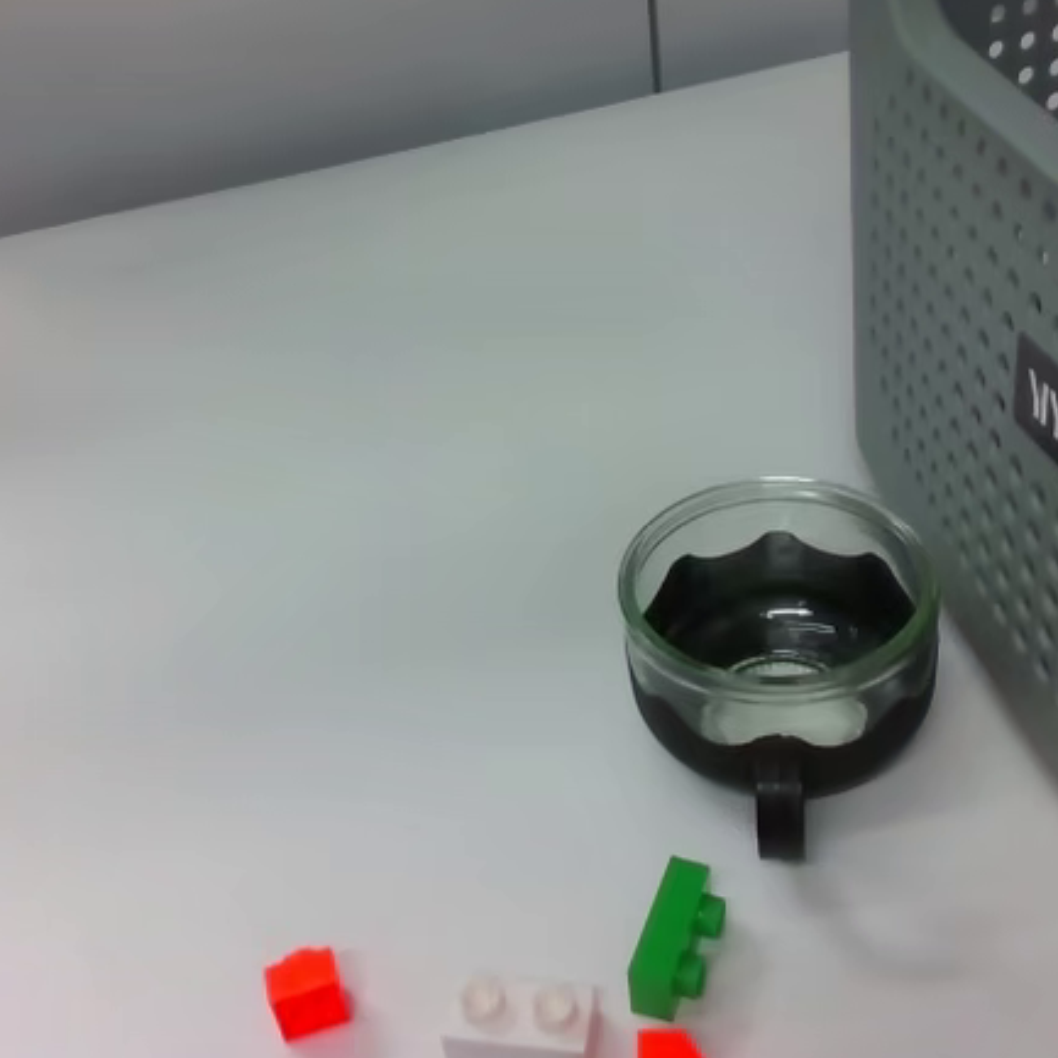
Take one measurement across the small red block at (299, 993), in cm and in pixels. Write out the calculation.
Actual size ~ 1.5 cm
Opposite edges: (270, 1004), (337, 981)
Apparent size = sqrt((337 - 270)**2 + (1004 - 981)**2) = 71 px
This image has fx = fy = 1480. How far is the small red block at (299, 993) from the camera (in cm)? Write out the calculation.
Distance = focal length * actual size / apparent size = 1480 * 1.5 / 71 = 31.3 cm
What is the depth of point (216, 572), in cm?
45.9
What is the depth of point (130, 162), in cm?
69.2
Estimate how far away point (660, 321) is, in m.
0.532
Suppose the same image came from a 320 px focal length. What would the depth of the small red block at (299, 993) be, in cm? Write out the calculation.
Distance = focal length * actual size / apparent size = 320 * 1.5 / 71 = 6.8 cm
